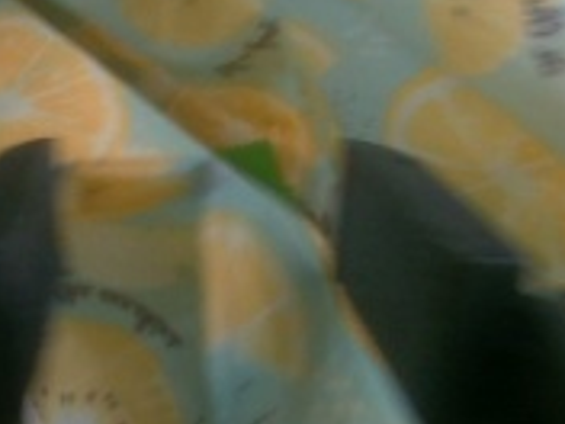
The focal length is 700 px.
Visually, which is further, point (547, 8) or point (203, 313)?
point (547, 8)

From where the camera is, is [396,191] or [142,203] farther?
[142,203]

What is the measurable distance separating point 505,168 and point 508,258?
0.073 metres

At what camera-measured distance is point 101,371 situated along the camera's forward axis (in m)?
0.108

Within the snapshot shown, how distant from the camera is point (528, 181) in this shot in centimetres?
14.5

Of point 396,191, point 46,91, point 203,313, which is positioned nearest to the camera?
point 396,191

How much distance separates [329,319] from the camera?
4.72 inches

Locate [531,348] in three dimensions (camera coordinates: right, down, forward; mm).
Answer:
(23, 13, 76)

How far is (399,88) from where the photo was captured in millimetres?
166

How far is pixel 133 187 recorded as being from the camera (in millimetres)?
118

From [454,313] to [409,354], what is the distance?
0.038 ft

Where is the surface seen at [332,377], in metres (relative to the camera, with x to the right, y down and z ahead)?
(0.007, 0.025, 0.114)

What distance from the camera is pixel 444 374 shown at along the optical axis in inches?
3.23

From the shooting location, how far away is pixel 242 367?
0.111 meters

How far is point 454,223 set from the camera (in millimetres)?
86

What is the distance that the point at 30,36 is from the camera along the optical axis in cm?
15.1

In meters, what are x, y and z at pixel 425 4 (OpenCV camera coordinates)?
(0.031, -0.047, 0.163)

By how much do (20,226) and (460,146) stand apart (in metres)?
0.104

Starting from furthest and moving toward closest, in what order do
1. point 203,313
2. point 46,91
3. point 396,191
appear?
point 46,91
point 203,313
point 396,191

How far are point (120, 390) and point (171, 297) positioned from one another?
1.7 centimetres

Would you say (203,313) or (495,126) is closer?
(203,313)
